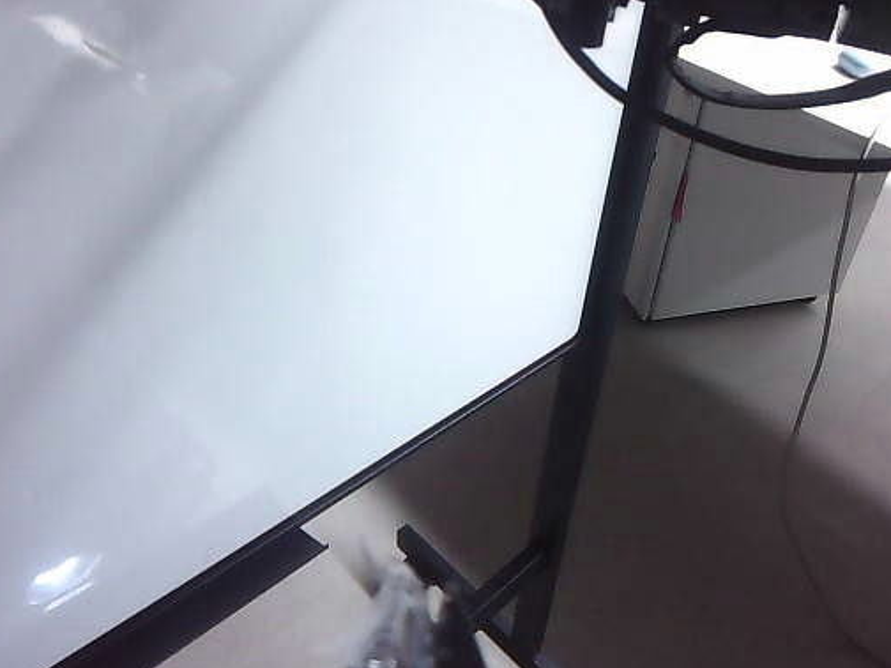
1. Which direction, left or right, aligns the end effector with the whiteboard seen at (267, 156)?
left
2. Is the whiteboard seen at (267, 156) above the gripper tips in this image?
yes
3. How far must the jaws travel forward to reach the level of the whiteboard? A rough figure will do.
0.33 metres
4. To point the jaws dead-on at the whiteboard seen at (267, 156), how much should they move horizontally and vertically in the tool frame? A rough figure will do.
left 0.11 metres, down 0.06 metres
